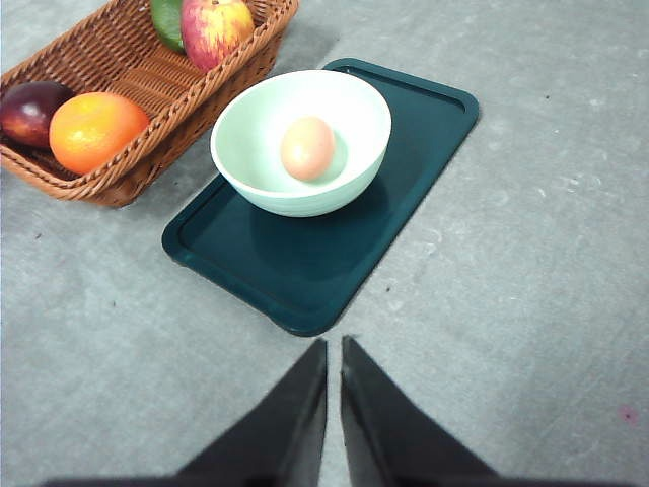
From the tray at pixel (298, 269), is the orange at pixel (93, 126) down or up in the frame? Answer: up
To bring the orange at pixel (93, 126) to the tray at pixel (298, 269), is the motion to the right or to the left in the image? Answer: right
Is the measured width of the egg above 9 centimetres? True or false? Answer: false
Does the orange at pixel (93, 126) appear to the left or to the right of the bowl at pixel (248, 129) in the frame? Answer: left
hey, in this photo is the egg on the left or right side of the orange at pixel (93, 126)? Answer: right
To place the bowl at pixel (248, 129) at the basket at pixel (114, 53), would a person move it down or up in the picture? Answer: up
In the frame, is the tray at pixel (298, 269) to the right or to the left of the basket at pixel (114, 53)? Answer: right
To land on the egg, should the basket at pixel (114, 53) move up or down on screen? Answer: down
